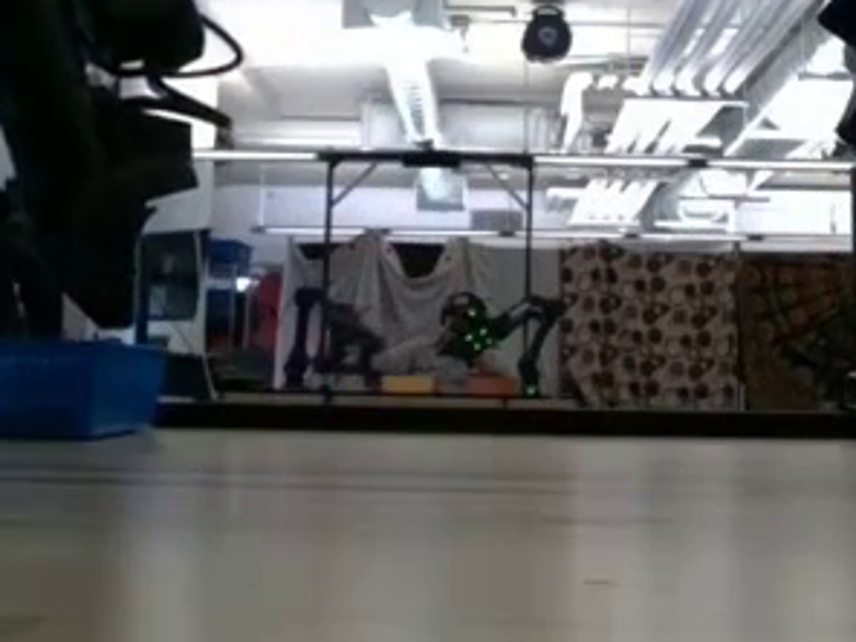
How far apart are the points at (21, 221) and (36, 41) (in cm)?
11.6
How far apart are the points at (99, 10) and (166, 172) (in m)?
0.127
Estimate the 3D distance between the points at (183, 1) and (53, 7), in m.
0.081
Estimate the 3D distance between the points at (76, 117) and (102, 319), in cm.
12.8
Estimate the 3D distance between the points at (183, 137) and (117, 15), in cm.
8.2
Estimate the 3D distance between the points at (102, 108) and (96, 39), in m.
0.042
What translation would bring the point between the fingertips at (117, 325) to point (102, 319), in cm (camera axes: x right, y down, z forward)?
-0.9, -0.4, 0.0
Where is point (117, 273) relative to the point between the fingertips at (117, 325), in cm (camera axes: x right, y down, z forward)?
0.8, -3.2, -2.1
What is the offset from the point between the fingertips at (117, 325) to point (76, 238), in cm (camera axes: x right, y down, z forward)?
-0.4, -5.2, -5.0
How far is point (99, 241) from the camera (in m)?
0.568
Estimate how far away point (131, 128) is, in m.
0.579
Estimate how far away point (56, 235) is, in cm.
54.6
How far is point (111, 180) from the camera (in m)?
0.499
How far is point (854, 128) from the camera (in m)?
0.325
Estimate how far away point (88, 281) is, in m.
0.565
